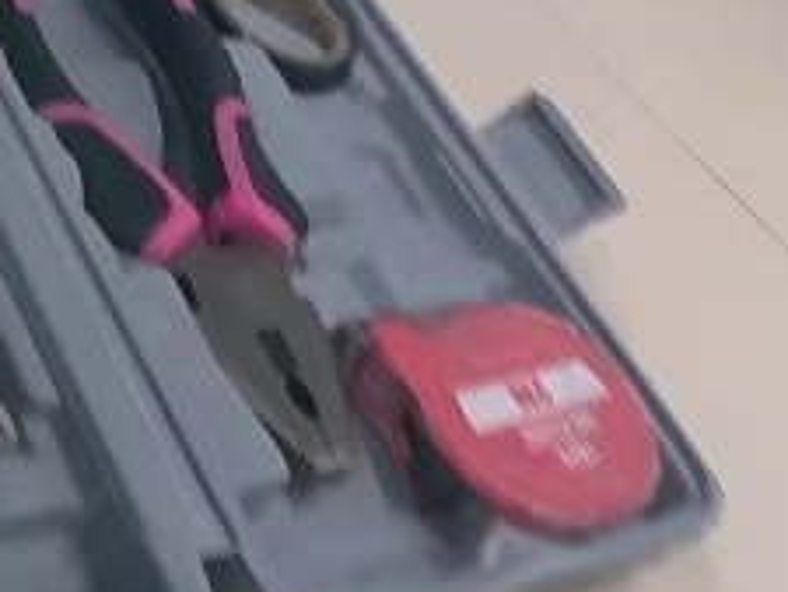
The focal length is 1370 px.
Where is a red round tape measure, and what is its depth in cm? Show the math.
Location: (499, 404)
Edges: (372, 422), (653, 422)
Apparent size = 653 - 372 = 281 px
Real size ≈ 6.1 cm
Depth = focal length · real size / apparent size = 1370 · 6.1 / 281 = 29.7 cm
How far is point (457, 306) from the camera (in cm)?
29.1
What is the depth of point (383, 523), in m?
0.261
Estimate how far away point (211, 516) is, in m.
0.231
